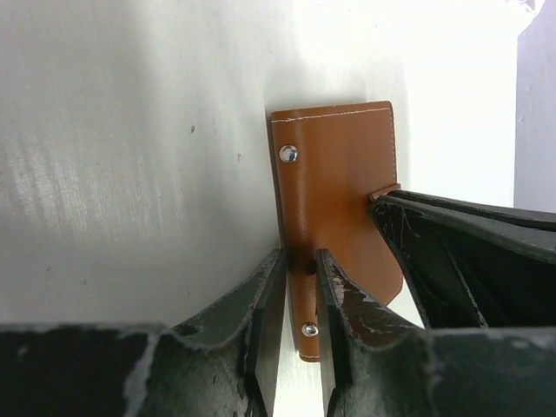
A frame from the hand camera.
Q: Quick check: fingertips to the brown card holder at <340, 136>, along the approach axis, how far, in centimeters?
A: 4.2 cm
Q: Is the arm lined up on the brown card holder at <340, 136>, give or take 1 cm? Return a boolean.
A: False
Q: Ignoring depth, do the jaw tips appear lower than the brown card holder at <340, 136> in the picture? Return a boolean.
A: True
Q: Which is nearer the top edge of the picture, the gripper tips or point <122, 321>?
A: The gripper tips
